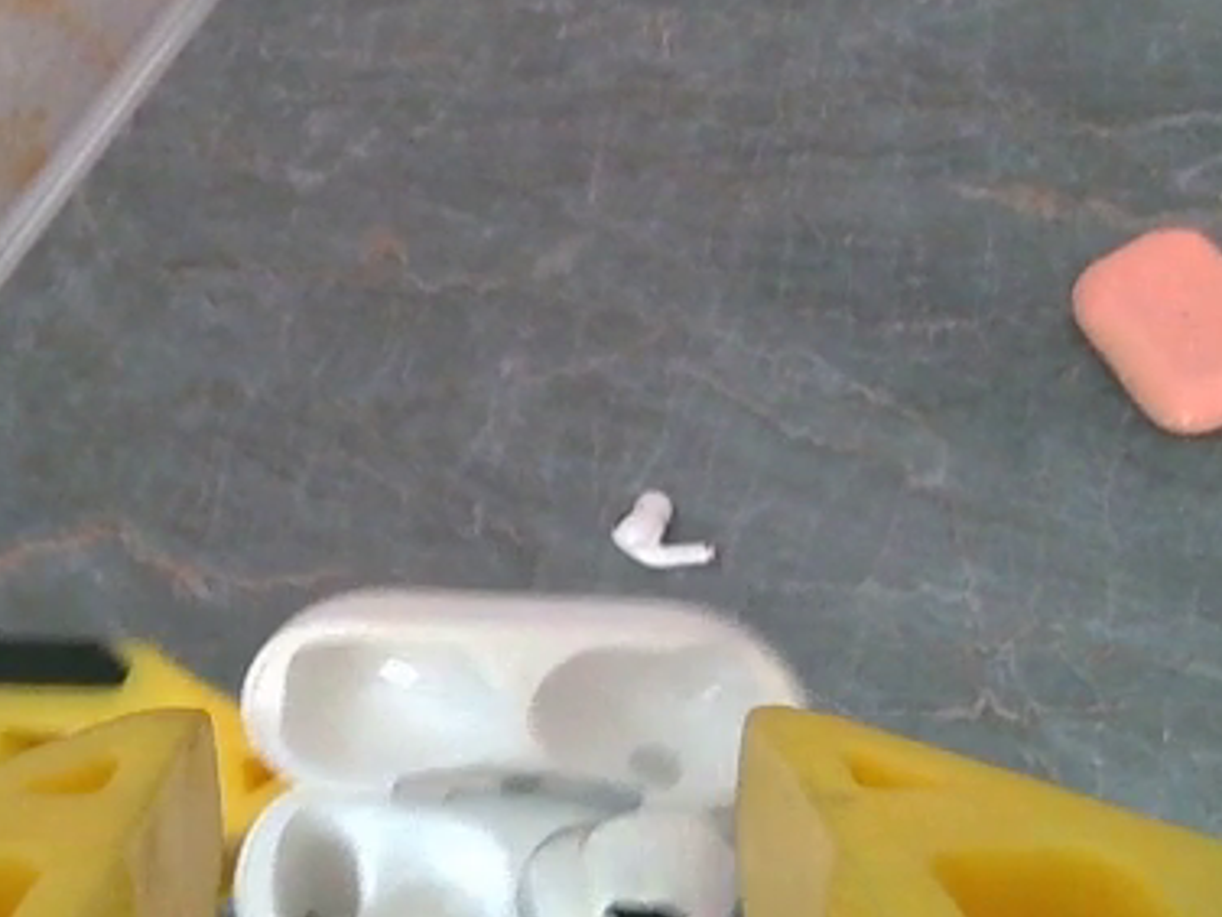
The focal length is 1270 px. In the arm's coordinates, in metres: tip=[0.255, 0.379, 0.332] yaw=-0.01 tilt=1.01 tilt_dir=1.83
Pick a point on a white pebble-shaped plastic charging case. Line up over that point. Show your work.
White pebble-shaped plastic charging case: at (385, 697)
Where the gripper would land: (666, 832)
Error right in the image ~ -0.026 m
Error up in the image ~ 0.014 m
Image right, in the arm's axes = (cos(yaw), sin(yaw)) = (cos(-0.01), sin(-0.01)) = (1.000, -0.010)
Image up, in the arm's axes = (-sin(yaw), cos(yaw)) = (0.010, 1.000)
Move = error right * image right + error up * image up = -0.026 * (1.000, -0.010) + 0.014 * (0.010, 1.000) = (-0.026, 0.014) m
Goal = tip + move = (0.255, 0.379) + (-0.026, 0.014) = (0.229, 0.393) m
Distance to move = sqrt((-0.026)**2 + 0.014**2) = 0.030 m
Lined up to begin with (within 0.02 m)? 0.030 >= 0.02, so no
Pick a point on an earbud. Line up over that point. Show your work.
Earbud: at (632, 892)
Where the gripper would land: (666, 832)
Error right in the image ~ -0.004 m
Error up in the image ~ -0.006 m
Image right, in the arm's axes = (cos(yaw), sin(yaw)) = (cos(-0.01), sin(-0.01)) = (1.000, -0.010)
Image up, in the arm's axes = (-sin(yaw), cos(yaw)) = (0.010, 1.000)
Move = error right * image right + error up * image up = -0.004 * (1.000, -0.010) + (-0.006) * (0.010, 1.000) = (-0.004, -0.006) m
Goal = tip + move = (0.255, 0.379) + (-0.004, -0.006) = (0.251, 0.373) m
Distance to move = sqrt((-0.004)**2 + (-0.006)**2) = 0.007 m
Lined up to begin with (within 0.02 m)? 0.007 < 0.02, so yes
